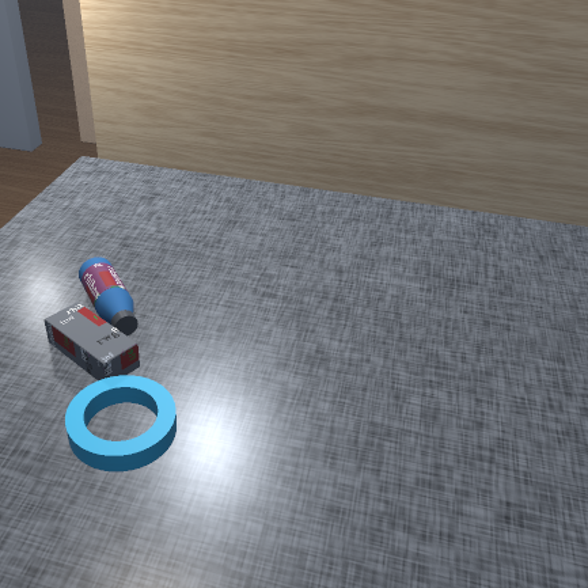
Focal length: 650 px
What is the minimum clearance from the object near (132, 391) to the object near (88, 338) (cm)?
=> Around 1 cm
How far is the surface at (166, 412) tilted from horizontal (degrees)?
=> Around 0°
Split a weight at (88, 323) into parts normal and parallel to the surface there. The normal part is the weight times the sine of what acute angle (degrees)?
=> Around 90°
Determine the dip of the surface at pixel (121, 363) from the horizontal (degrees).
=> Around 89°
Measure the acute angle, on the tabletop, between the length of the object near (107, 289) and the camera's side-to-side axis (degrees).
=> Around 60°
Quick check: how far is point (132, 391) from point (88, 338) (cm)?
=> Around 9 cm
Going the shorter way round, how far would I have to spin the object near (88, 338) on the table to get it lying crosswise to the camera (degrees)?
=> Around 39°
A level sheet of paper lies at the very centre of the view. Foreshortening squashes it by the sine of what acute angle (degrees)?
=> Around 36°
